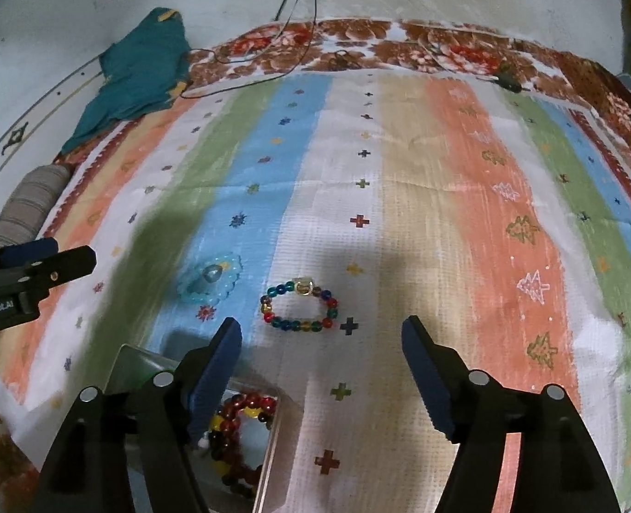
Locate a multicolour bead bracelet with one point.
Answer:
(299, 306)

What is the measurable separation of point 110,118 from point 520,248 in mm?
1031

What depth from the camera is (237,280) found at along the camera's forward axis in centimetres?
28.4

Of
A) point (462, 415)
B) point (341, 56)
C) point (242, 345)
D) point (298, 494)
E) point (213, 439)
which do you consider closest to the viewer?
point (462, 415)

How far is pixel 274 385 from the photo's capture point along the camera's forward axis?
218 mm

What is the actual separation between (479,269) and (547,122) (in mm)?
458

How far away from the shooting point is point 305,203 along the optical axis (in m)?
0.326

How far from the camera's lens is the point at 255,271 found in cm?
28.6

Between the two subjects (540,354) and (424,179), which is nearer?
(540,354)

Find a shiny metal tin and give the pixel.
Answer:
(284, 444)

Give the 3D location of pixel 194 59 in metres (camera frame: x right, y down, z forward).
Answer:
(-0.436, -0.691, 0.754)

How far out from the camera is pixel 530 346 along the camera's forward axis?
0.637 ft

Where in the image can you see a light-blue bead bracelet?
[210, 280]

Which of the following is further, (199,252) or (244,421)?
(199,252)

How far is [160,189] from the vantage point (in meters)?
0.395

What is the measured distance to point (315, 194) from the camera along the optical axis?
33.1 centimetres

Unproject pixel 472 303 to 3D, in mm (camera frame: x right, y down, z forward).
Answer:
(144, 43, 230)

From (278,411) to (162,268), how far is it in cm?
23.9

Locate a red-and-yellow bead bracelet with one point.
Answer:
[236,441]

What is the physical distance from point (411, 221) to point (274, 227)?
0.150m

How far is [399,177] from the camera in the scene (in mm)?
328
